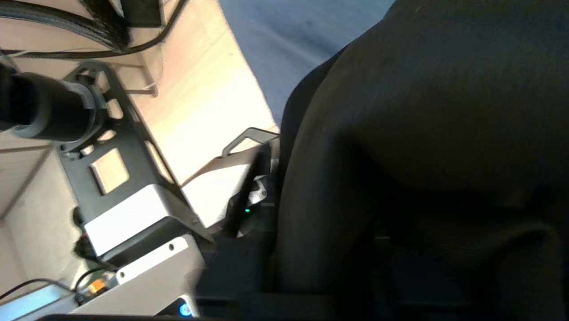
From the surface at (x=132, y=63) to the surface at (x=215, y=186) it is 108 centimetres.
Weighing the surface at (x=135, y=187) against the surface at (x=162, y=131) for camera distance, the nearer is the surface at (x=135, y=187).
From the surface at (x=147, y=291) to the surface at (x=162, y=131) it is 129 centimetres.
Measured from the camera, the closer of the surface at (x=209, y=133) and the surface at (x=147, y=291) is the surface at (x=147, y=291).
